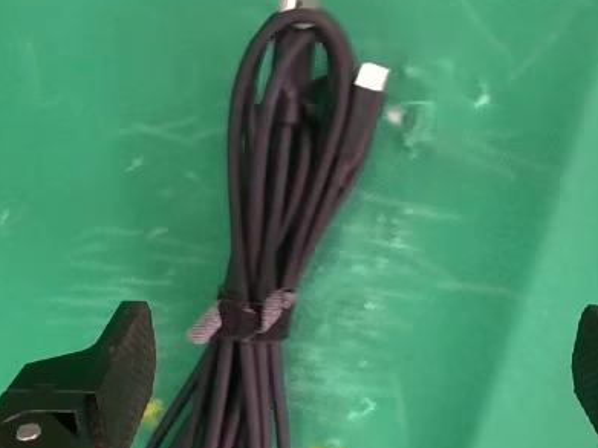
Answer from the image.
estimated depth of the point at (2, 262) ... 202 millimeters.
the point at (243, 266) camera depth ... 182 millimeters.
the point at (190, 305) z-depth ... 201 millimeters.
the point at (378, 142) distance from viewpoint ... 192 millimeters.
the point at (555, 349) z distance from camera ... 203 millimeters.
